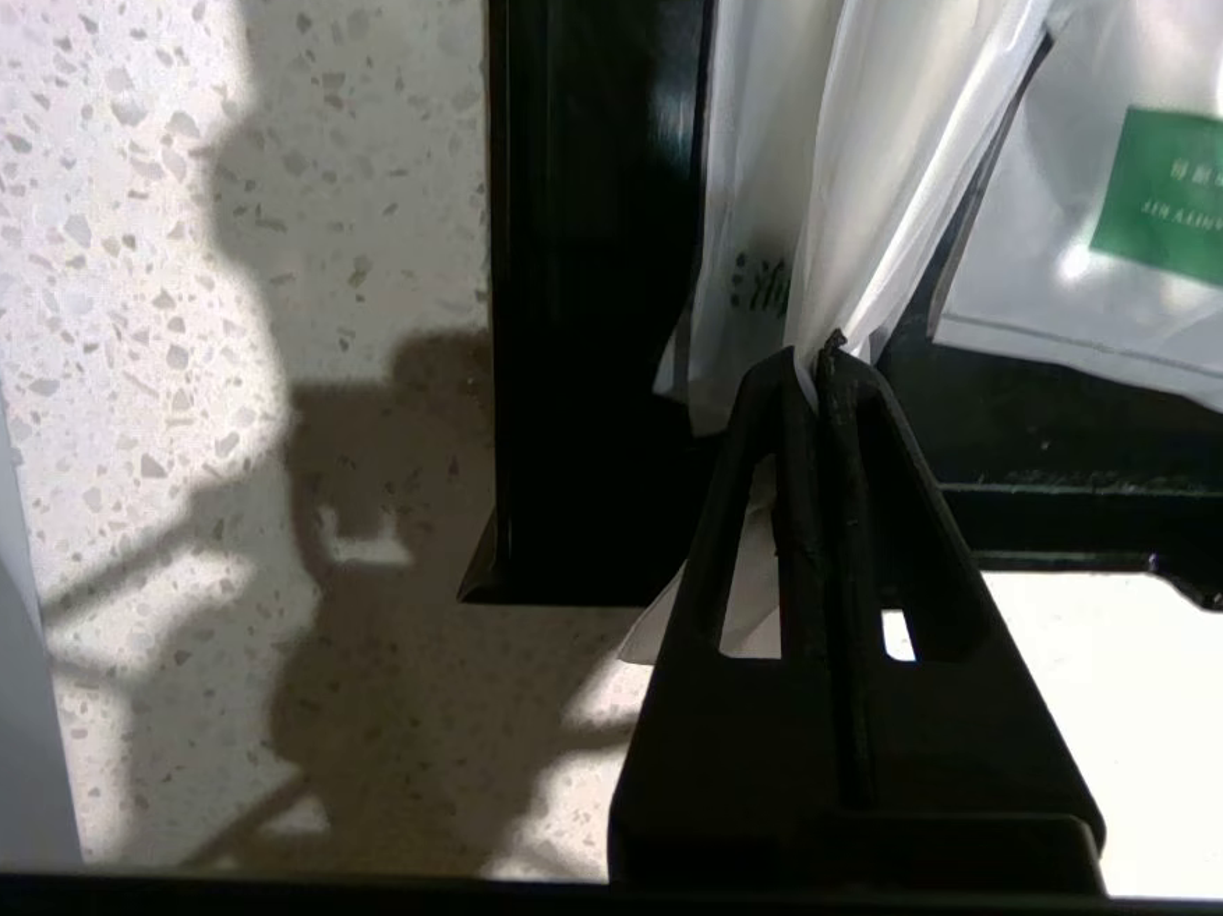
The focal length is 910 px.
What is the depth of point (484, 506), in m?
0.197
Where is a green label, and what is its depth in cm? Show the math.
Pixel: (1181, 234)
Endpoints: (1176, 274), (1221, 117)
Size in pixels = sqrt((1221 - 1176)**2 + (274 - 117)**2) = 163 px
Physical size ~ 2.7 cm
Distance from the camera = focal length * physical size / size in pixels = 910 * 2.7 / 163 = 15.1 cm
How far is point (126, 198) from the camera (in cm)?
17.2
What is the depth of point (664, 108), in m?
0.170
